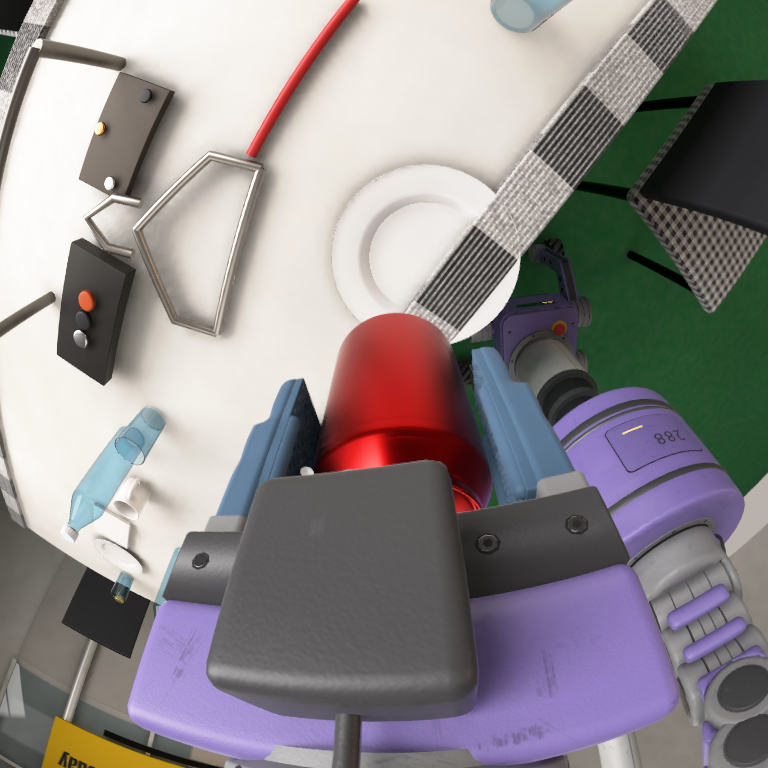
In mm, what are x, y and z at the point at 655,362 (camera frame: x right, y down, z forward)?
(1261, -100, 1421)

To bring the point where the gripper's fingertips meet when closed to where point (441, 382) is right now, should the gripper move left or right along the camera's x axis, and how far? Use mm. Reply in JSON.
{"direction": "right", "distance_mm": 18}

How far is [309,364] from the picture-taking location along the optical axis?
23.11 inches

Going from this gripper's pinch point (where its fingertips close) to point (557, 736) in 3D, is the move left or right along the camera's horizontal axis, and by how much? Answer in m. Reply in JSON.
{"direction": "right", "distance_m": 0.020}

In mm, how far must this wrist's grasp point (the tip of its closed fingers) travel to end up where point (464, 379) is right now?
1242

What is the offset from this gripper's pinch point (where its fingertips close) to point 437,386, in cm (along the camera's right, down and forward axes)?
(1.6, -0.2, -2.3)

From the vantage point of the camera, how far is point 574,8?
278mm

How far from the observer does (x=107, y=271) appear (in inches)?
17.59

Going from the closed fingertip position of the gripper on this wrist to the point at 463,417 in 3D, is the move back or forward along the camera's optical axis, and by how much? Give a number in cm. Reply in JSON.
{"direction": "back", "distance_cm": 3.0}

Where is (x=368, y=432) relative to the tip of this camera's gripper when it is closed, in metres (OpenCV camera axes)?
(-0.008, 0.012, -0.045)

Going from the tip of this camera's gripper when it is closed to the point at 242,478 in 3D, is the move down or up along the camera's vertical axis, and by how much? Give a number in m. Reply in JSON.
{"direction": "down", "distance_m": 0.026}

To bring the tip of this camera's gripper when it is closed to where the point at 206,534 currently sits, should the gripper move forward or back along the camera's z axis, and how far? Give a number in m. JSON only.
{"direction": "back", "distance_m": 0.082}

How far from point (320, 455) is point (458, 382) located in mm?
65

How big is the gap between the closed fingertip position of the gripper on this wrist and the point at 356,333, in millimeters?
42

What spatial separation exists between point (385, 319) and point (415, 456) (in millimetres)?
93

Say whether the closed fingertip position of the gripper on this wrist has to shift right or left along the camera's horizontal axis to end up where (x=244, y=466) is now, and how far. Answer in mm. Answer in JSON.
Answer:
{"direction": "left", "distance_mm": 47}

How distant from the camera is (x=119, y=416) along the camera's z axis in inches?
25.68

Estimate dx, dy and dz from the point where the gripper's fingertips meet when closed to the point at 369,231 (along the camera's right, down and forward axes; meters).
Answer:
(-0.023, -0.204, 0.308)

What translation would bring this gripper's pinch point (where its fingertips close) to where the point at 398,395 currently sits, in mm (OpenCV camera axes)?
(1, 1, -32)

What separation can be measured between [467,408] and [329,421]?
0.052 metres
